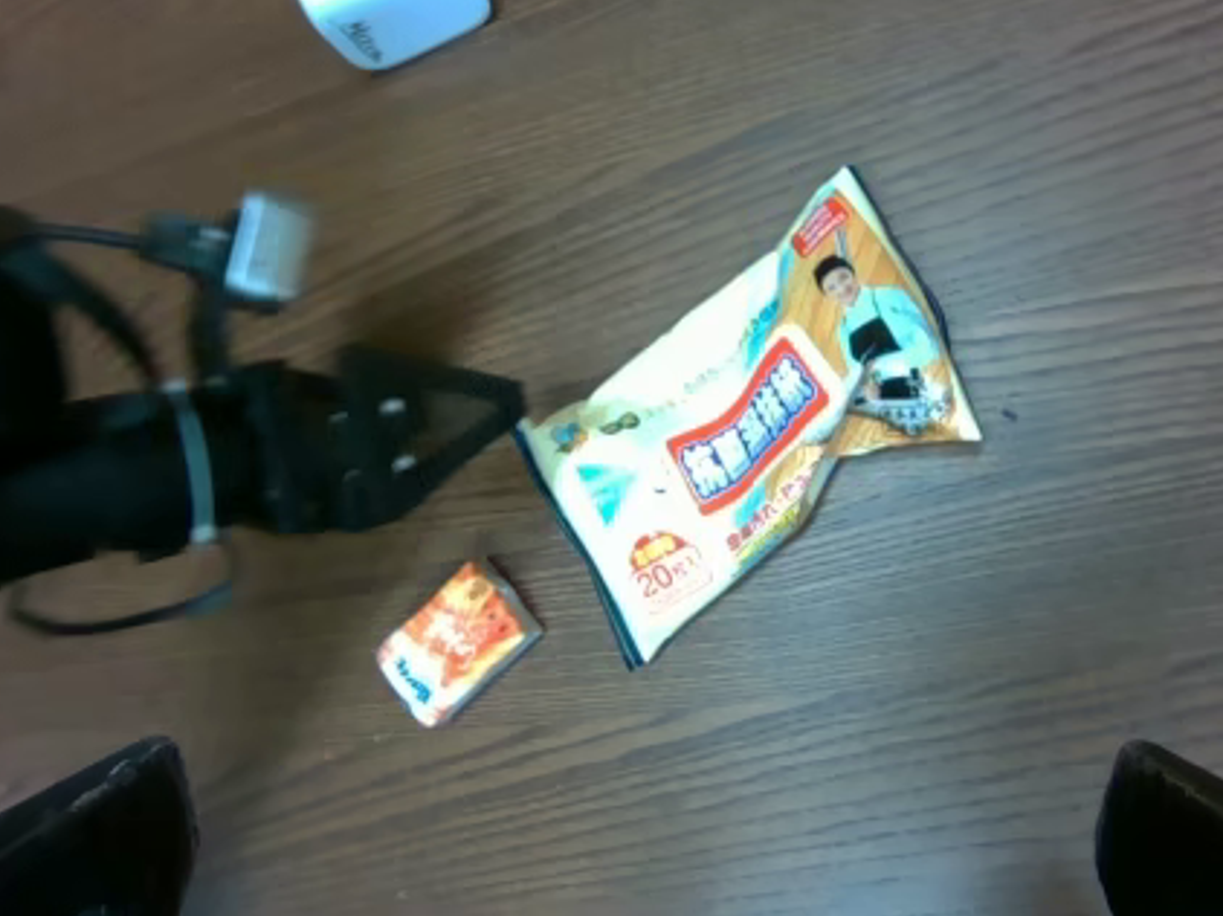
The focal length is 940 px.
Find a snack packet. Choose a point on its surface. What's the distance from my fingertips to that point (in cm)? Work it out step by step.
Where the fingertips would meet: at (638, 793), depth: about 9.5 cm
Snack packet: at (801, 378), depth: about 41.2 cm
Ahead = object depth - fingertip depth = 41.2 - 9.5 = 31.7 cm
Right of the fingertips: about 7.0 cm
Down from the fingertips: about -6.5 cm
Distance = sqrt(ahead^2 + right^2 + down^2) = sqrt(31.7^2 + 7.0^2 + (-6.5)^2) = 33.1 cm
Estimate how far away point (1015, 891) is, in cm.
41.4
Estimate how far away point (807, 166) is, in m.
0.463
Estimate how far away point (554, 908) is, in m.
0.477
